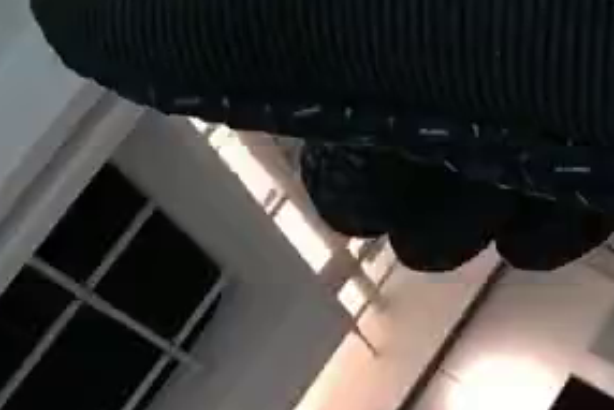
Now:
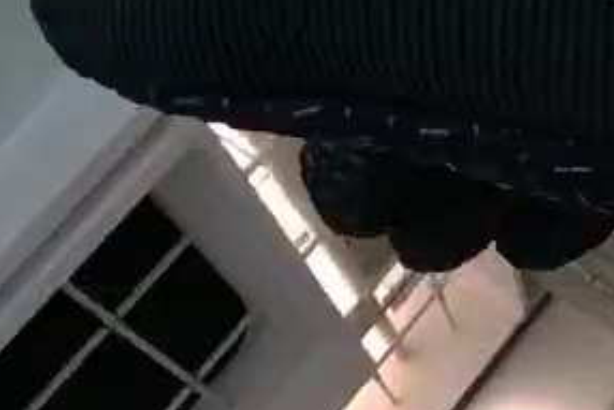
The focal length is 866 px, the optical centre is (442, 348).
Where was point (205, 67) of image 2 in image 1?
on the gripper
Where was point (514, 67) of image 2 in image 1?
on the gripper
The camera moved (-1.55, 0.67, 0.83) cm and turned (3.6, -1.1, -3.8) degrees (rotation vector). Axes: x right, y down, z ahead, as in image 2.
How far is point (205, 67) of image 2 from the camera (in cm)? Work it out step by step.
In image 1: it moves with the camera, so can't triangulate
Depth ≈ 8.0 cm
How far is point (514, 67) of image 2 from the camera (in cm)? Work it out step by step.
In image 1: it moves with the camera, so can't triangulate
Depth ≈ 6.8 cm
